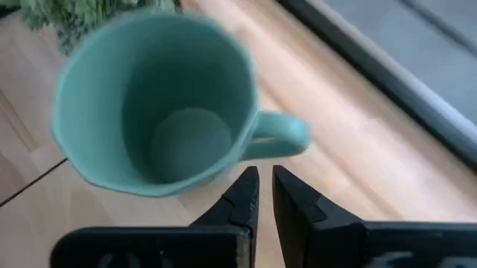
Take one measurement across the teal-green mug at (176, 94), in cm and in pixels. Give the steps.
Actual size ≈ 8.4 cm
Edge pixels: (53, 134), (251, 71)
Apparent size = sqrt((251 - 53)^2 + (134 - 71)^2) = 208 px
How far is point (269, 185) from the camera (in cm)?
19.3
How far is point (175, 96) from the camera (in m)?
0.163
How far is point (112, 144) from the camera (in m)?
0.124
